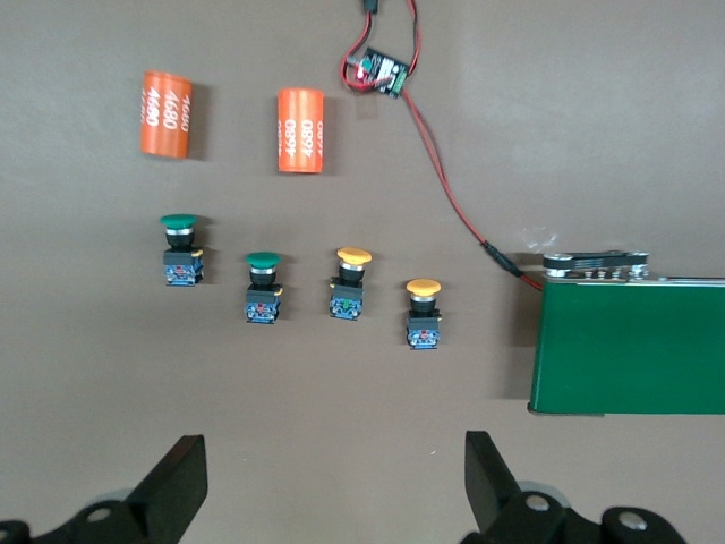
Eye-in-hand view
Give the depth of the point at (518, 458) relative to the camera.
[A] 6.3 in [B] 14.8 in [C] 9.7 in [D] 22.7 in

[D] 22.7 in

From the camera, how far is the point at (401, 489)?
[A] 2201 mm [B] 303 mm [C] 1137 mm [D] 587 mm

[D] 587 mm

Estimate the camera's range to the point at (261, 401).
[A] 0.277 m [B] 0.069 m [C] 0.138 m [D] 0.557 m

[D] 0.557 m

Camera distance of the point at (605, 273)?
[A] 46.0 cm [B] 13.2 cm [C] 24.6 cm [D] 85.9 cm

[A] 46.0 cm

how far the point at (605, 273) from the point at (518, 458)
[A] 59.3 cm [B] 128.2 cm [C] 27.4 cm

[C] 27.4 cm

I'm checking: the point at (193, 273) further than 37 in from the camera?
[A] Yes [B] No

[B] No

